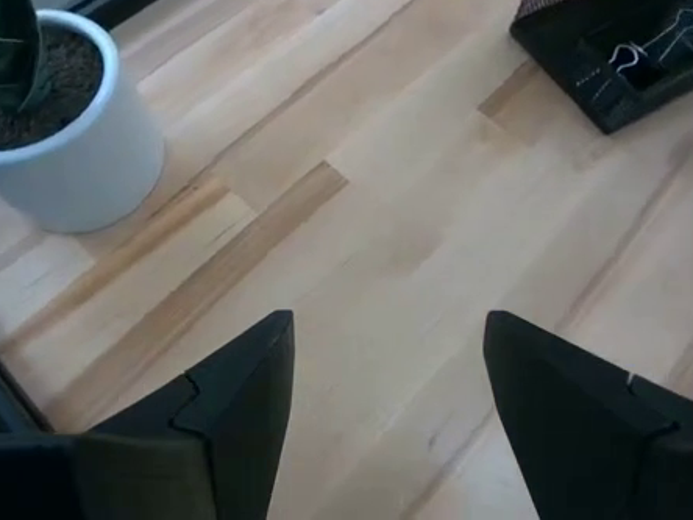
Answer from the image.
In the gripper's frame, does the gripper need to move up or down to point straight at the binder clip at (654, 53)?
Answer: up
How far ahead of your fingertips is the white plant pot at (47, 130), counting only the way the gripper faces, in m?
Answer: about 0.137 metres
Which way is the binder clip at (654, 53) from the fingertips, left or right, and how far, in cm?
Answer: 17.5 centimetres right
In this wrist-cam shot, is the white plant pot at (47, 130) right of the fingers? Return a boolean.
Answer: false
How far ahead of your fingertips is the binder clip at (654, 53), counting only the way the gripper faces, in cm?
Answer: about 22.7 centimetres
